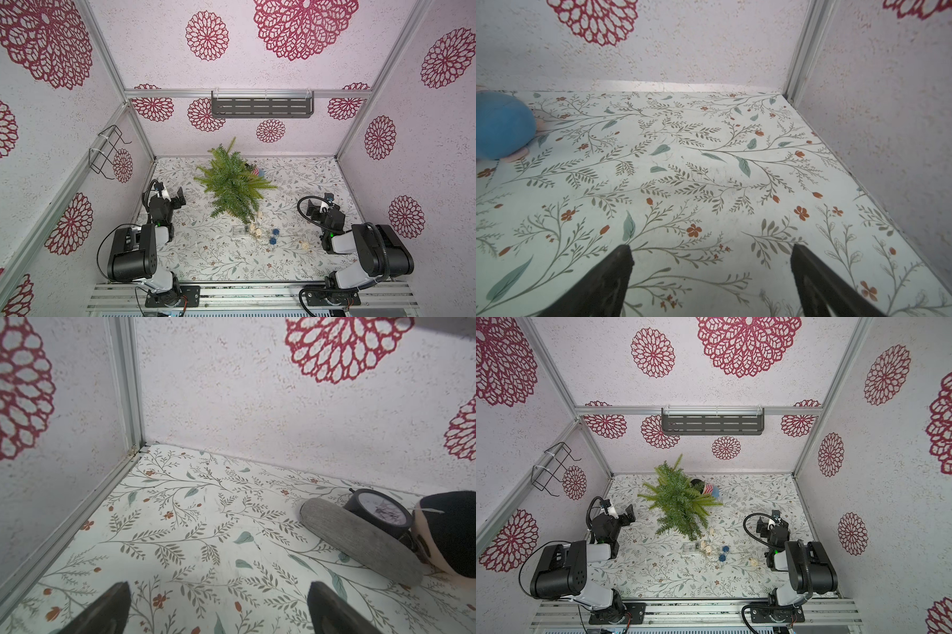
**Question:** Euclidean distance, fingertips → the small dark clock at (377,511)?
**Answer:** 335mm

